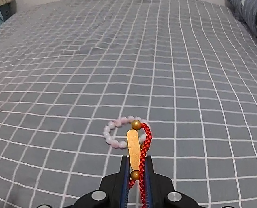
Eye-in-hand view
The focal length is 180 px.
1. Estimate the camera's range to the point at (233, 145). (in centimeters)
25.9 cm
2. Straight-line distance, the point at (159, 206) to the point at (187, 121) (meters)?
0.257 m
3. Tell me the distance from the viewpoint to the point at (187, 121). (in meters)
0.306 m
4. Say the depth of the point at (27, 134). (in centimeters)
29.5 cm
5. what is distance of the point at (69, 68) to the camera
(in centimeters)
46.3 cm
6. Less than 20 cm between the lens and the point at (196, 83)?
no
